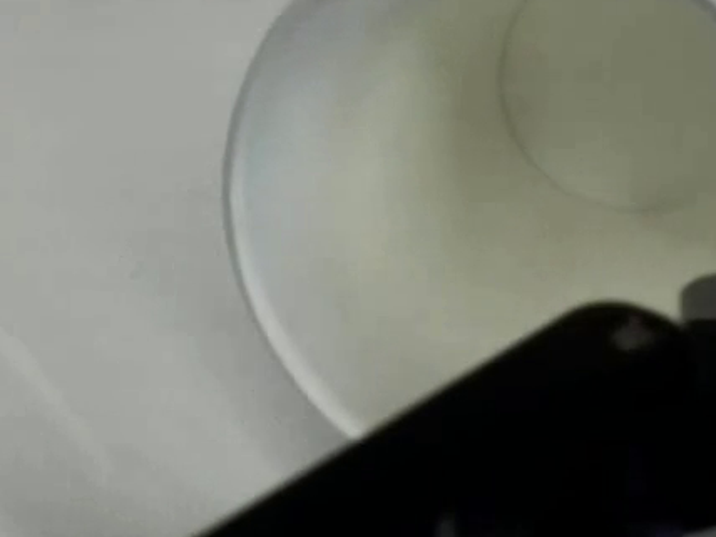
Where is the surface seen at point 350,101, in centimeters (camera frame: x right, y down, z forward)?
(-0.1, -3.0, 22.3)

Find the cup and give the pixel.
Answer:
(442, 154)

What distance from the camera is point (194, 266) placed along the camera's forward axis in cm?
50.7

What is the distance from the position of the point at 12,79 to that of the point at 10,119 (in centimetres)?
1.7

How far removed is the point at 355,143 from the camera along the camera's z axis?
22.8cm

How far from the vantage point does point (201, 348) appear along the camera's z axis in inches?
20.30

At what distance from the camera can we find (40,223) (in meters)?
0.536

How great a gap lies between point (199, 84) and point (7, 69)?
0.089 metres

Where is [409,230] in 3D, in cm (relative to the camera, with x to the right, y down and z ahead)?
(1.0, -0.7, 23.8)

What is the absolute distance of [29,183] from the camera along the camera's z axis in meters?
0.534

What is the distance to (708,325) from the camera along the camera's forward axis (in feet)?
0.421

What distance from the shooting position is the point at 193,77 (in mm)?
487

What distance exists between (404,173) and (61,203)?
0.317 metres

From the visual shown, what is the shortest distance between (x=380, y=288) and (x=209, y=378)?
29.8 cm

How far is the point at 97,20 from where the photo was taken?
0.500 m
